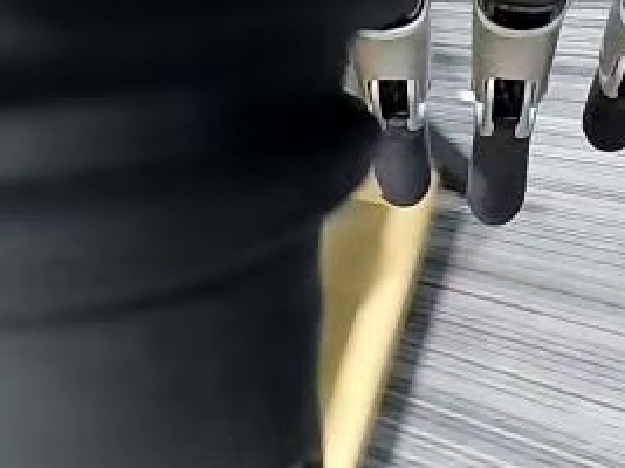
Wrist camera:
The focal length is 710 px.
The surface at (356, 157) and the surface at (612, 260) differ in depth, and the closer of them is the surface at (356, 157).
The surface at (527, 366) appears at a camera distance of 62.6 cm.
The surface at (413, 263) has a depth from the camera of 60.7 cm.
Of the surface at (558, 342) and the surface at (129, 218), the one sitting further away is the surface at (558, 342).
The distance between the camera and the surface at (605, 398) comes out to 57.7 cm.
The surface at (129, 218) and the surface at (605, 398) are 60.3 cm apart.
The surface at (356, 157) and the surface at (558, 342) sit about 60.1 cm from each other.
